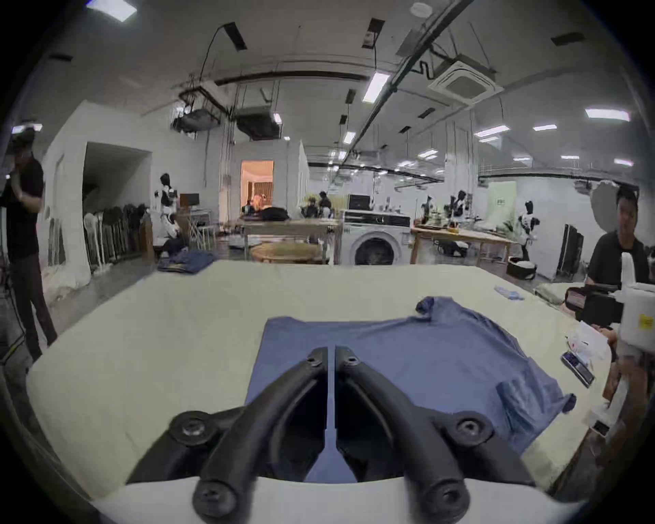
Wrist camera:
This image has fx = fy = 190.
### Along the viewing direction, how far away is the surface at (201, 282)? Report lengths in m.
0.68 m

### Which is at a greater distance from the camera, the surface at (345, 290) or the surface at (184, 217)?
the surface at (184, 217)

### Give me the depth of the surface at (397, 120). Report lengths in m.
6.93 m

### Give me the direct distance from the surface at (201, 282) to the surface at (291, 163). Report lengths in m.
6.08 m

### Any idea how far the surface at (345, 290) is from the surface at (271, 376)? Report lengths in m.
0.45 m

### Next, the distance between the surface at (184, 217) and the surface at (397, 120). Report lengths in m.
9.08 m

